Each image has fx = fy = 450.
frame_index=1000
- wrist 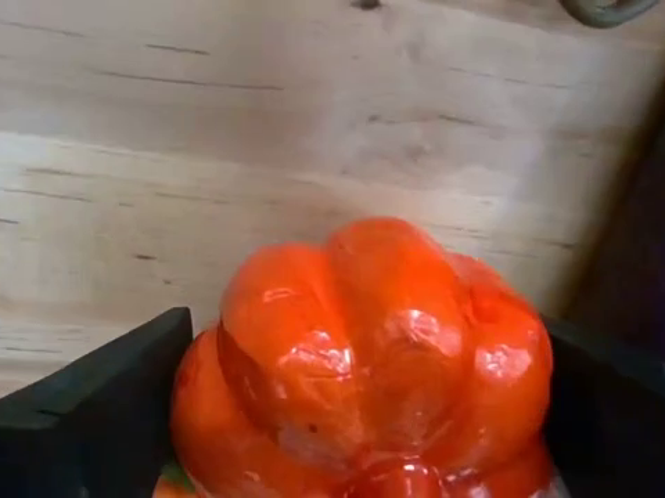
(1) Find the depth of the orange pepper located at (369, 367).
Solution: The camera's distance to the orange pepper located at (369, 367) comes out to 7.0 centimeters.
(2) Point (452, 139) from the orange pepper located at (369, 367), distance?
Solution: The estimated distance from the orange pepper located at (369, 367) to point (452, 139) is 7.2 centimeters.
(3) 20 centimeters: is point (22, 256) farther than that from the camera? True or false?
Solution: false
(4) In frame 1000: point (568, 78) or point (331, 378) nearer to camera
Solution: Of point (568, 78) and point (331, 378), nearest the camera position is point (331, 378).
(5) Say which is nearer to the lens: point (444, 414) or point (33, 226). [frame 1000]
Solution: Between point (444, 414) and point (33, 226), the one that comes first in depth is point (444, 414).
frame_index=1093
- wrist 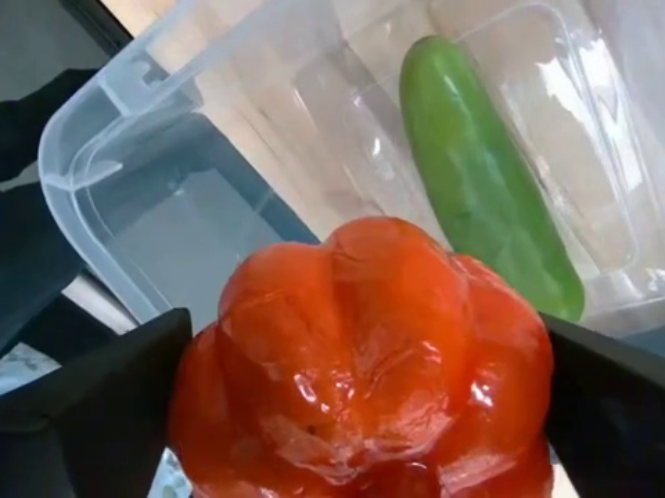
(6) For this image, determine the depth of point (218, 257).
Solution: Seen from the camera, point (218, 257) lies at a depth of 33.5 centimeters.
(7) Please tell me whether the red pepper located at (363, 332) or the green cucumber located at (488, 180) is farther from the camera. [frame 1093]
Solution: As for the red pepper located at (363, 332) and the green cucumber located at (488, 180), the farther away is the green cucumber.
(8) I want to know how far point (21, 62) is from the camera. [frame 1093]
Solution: Point (21, 62) sits 128.1 centimeters from the camera.
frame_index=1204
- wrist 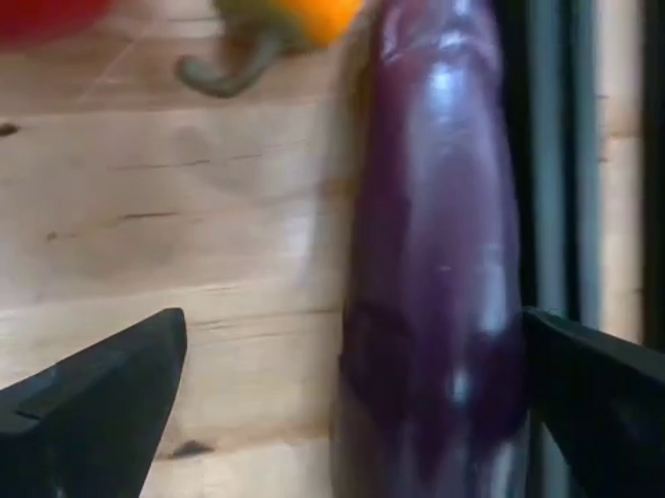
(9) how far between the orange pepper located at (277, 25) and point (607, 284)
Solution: The Euclidean distance from the orange pepper located at (277, 25) to point (607, 284) measures 12.4 centimeters.
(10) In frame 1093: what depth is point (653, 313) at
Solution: The distance from the camera to point (653, 313) is 26.5 centimeters.
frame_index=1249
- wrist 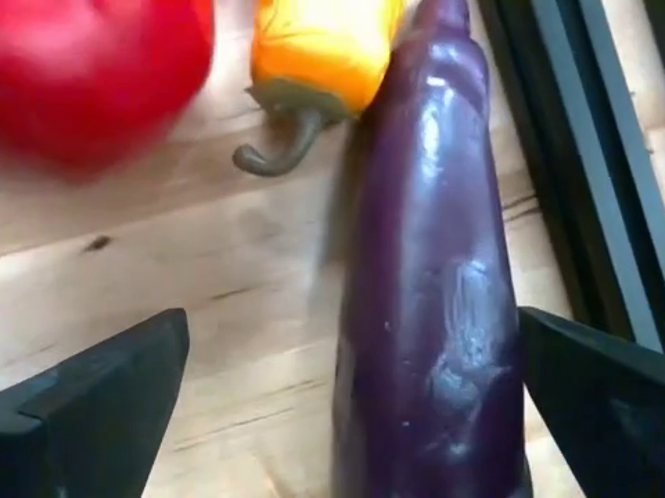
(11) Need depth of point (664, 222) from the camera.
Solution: The camera is separated from point (664, 222) by 11.9 centimeters.
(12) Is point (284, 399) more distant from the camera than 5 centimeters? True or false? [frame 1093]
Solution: true
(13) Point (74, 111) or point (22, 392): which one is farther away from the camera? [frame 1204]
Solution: For point (74, 111) versus point (22, 392), the deeper object is point (74, 111).
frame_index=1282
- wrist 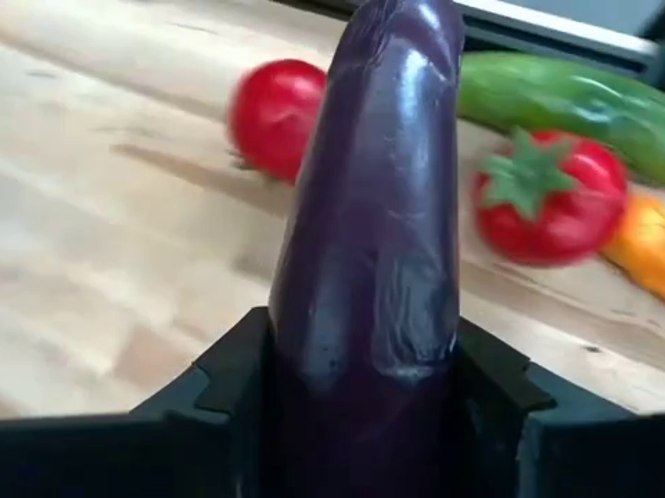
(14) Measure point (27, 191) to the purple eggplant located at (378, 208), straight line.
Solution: As the crow flies, point (27, 191) to the purple eggplant located at (378, 208) is 31.8 centimeters.
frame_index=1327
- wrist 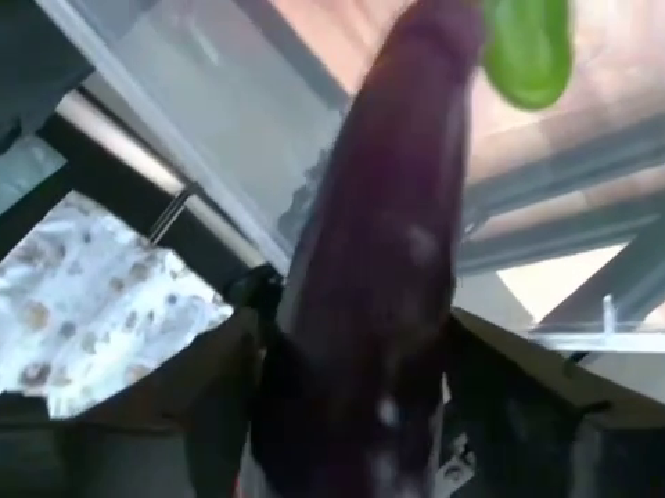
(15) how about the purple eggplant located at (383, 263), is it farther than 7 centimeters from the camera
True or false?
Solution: true
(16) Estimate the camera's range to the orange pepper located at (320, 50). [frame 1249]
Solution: Along the camera's viewing axis, the orange pepper located at (320, 50) is 9.5 centimeters out.
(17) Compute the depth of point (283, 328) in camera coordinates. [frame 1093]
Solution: In camera coordinates, point (283, 328) has a depth of 7.2 centimeters.
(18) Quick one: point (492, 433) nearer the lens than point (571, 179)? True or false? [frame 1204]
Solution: true
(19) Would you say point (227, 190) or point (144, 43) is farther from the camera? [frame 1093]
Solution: Comparing point (227, 190) with point (144, 43), the object at greater depth is point (227, 190).
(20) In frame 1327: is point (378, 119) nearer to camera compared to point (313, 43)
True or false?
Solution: true
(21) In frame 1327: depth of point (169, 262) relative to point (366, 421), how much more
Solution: Depth-wise, point (169, 262) exceeds point (366, 421) by 166.4 centimeters.
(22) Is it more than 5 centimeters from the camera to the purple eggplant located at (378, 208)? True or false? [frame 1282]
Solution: true
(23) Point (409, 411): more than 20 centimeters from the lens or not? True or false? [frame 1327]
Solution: false
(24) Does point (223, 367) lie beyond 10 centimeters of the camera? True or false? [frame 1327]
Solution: false
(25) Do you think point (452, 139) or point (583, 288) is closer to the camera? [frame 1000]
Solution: Of the two, point (452, 139) and point (583, 288), the one nearest the camera is point (452, 139).
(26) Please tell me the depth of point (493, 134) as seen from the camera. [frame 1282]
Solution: Point (493, 134) is at a depth of 27.6 centimeters.
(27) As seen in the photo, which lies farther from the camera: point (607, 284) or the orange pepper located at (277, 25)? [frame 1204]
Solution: As for point (607, 284) and the orange pepper located at (277, 25), the farther away is point (607, 284).
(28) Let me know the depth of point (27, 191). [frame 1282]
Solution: From the lens, point (27, 191) is about 30.6 centimeters away.
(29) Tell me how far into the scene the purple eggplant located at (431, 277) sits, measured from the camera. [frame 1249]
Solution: The purple eggplant located at (431, 277) has a depth from the camera of 9.1 centimeters.
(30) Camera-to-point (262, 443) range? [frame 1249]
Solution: By my estimate, point (262, 443) is 11.7 centimeters from the camera.
